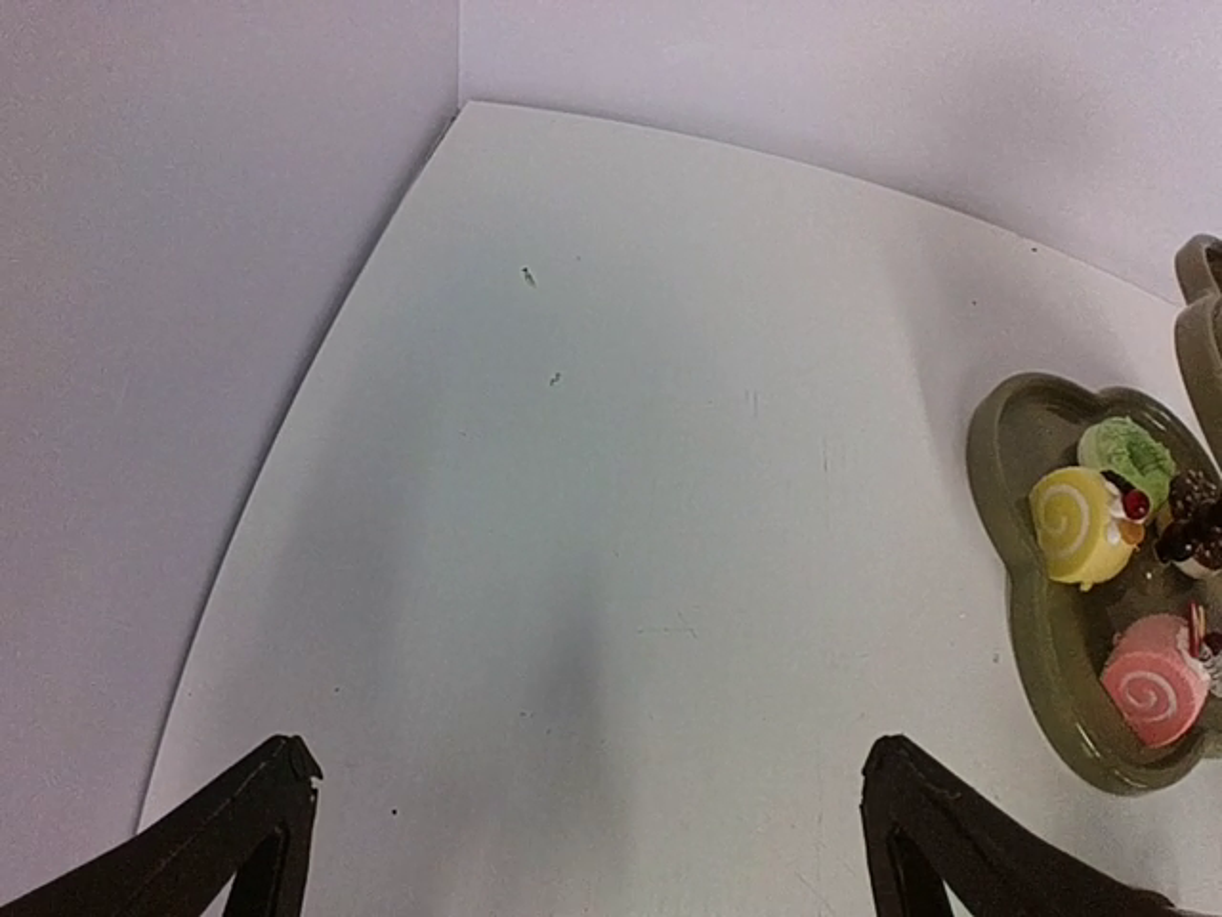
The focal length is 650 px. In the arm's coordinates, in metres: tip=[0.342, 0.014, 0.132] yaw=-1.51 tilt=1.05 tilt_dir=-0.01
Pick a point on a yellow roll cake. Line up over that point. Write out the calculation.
Yellow roll cake: at (1079, 526)
Where the gripper would land: (541, 816)
Gap right in the picture ≈ 0.250 m
Gap up in the picture ≈ 0.104 m
Picture right, in the arm's axes = (cos(yaw), sin(yaw)) = (cos(-1.51), sin(-1.51)) = (0.061, -0.998)
Picture up, in the arm's axes = (-sin(yaw), cos(yaw)) = (0.998, 0.061)
Move = gap right * picture right + gap up * picture up = 0.250 * (0.061, -0.998) + 0.104 * (0.998, 0.061) = (0.119, -0.243) m
Goal = tip + move = (0.342, 0.014) + (0.119, -0.243) = (0.461, -0.229) m
Distance to move = sqrt(0.119^2 + (-0.243)^2) = 0.271 m
Lined up already (within 0.02 m)? 0.271 >= 0.02, so no
